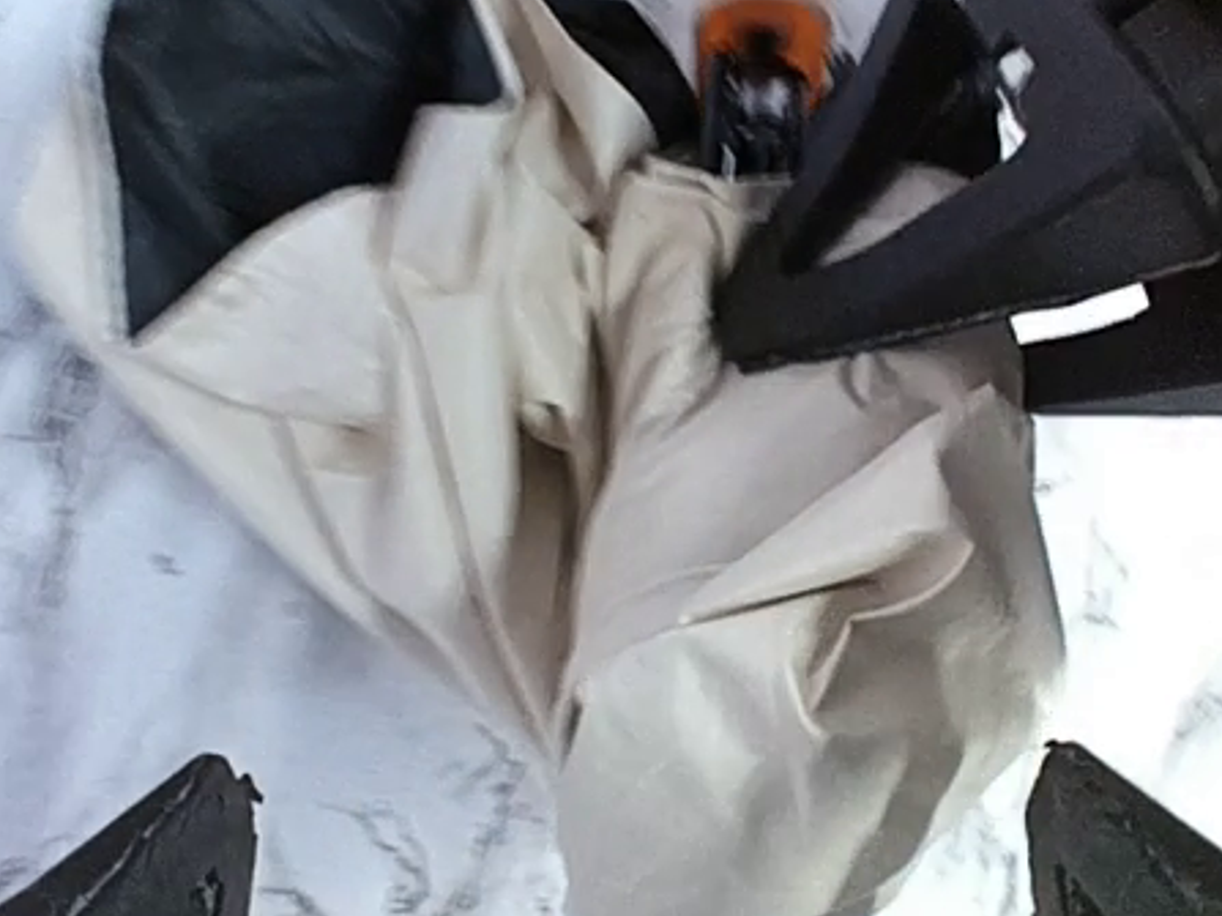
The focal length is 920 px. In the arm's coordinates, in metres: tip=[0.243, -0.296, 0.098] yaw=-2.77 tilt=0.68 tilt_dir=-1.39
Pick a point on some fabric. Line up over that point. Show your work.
Fabric: pixel (755, 602)
Spot straight below the gripper: (629, 800)
Gap right in the picture ≈ 0.014 m
Gap up in the picture ≈ 0.024 m
Picture right, in the arm's axes = (cos(yaw), sin(yaw)) = (cos(-2.77), sin(-2.77)) = (-0.932, -0.363)
Picture up, in the arm's axes = (-sin(yaw), cos(yaw)) = (0.363, -0.932)
Move = gap right × picture right + gap up × picture up = 0.014 × (-0.932, -0.363) + 0.024 × (0.363, -0.932) = (-0.004, -0.027) m
Goal = tip + move = (0.243, -0.296) + (-0.004, -0.027) = (0.239, -0.323) m
Length of the move = √((-0.004)² + (-0.027)²) = 0.027 m
Already lined up (within 0.02 m)? 0.027 ≥ 0.02, so no
